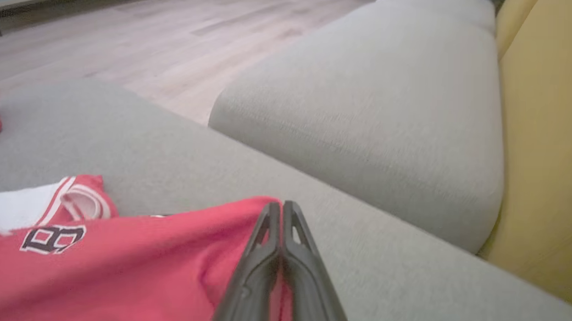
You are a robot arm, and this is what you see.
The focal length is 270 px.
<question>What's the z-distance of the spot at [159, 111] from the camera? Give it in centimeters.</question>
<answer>42.6 cm</answer>
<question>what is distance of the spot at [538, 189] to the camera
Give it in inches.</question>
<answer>15.2 in</answer>
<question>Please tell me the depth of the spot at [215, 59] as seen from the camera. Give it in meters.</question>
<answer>1.487 m</answer>
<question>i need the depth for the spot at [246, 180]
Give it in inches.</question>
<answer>12.7 in</answer>
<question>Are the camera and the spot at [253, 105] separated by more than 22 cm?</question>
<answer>yep</answer>
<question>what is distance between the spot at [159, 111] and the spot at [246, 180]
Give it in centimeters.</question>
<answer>21.0 cm</answer>
